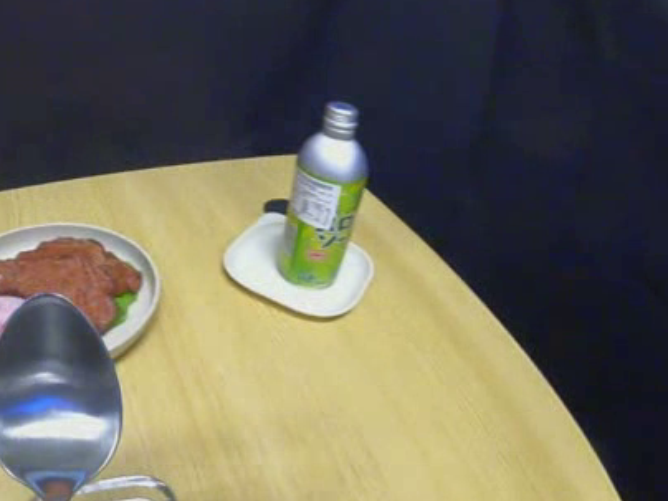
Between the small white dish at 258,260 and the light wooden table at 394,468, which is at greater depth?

The small white dish is further.

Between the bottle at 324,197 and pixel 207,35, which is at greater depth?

Pixel 207,35 is further.

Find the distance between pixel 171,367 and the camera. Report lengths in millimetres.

Maybe 406mm.

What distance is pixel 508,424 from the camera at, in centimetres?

Roughly 43.9cm from the viewpoint.

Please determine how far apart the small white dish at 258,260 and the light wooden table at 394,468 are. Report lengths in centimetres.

Roughly 25.9cm in a straight line.

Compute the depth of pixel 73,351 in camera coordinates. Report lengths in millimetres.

It's roughly 136mm from the lens.

